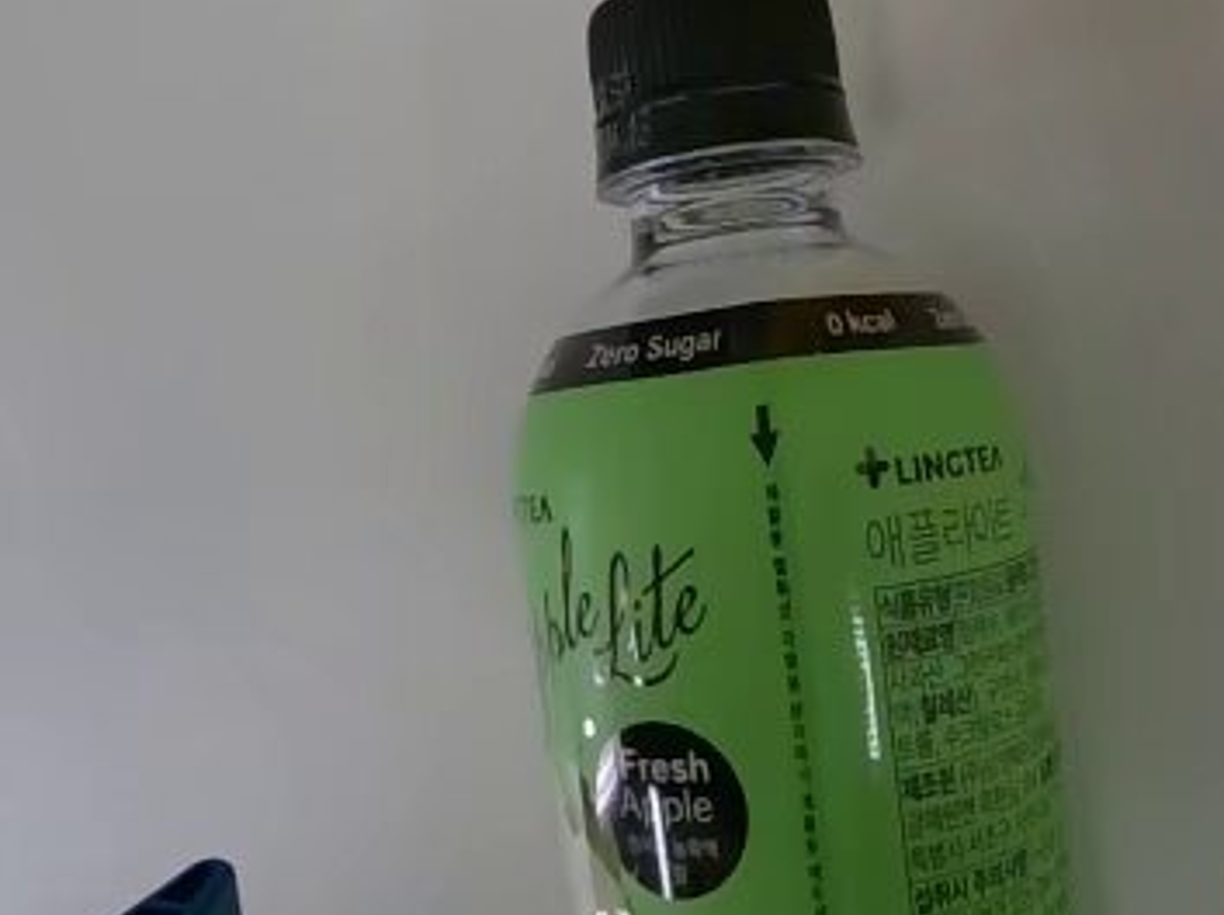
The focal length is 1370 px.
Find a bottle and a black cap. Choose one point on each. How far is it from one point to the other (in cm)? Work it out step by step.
Bottle: at (781, 563), depth ≈ 14.0 cm
Black cap: at (729, 53), depth ≈ 15.4 cm
Offset in the image plane ≈ 5.7 cm
Depth offset = 15.4 − 14.0 = 1.4 cm
Straight-line distance = √(offset in the image plane² + depth offset²) = √(5.7² + 1.4²) = 5.9 cm
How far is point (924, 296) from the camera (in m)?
0.15
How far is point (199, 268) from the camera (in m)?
0.24
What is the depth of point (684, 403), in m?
0.14
